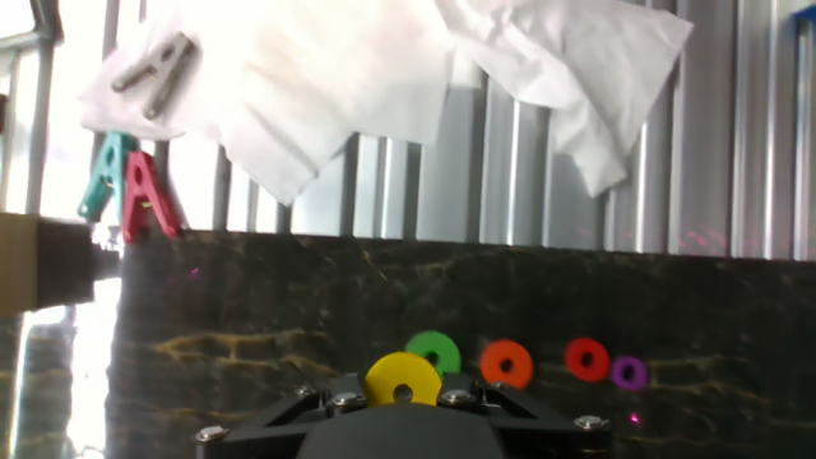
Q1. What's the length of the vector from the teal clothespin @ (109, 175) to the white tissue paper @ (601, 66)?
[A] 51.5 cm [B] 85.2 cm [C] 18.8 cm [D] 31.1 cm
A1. [D]

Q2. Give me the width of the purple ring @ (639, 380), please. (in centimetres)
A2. 2.0 cm.

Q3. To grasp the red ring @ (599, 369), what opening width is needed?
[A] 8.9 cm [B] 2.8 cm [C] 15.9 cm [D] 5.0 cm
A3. [B]

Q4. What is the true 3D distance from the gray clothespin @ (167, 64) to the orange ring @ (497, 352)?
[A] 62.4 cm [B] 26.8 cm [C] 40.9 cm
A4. [B]

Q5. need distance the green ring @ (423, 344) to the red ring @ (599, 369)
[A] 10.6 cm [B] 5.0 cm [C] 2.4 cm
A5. [A]

